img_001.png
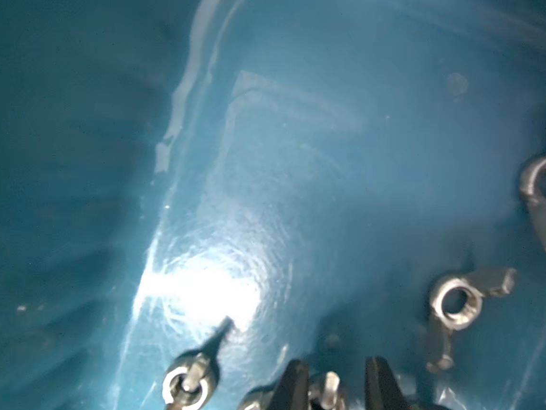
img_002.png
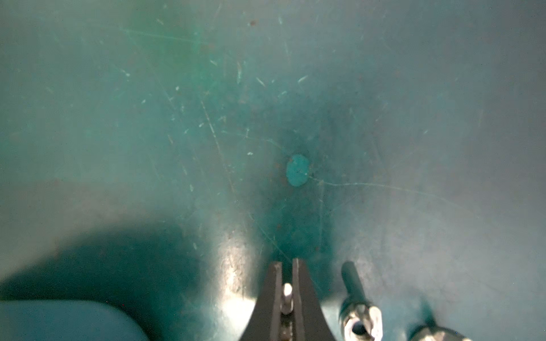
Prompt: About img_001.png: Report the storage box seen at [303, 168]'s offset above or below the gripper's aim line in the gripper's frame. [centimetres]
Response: Approximately 5.1 cm up.

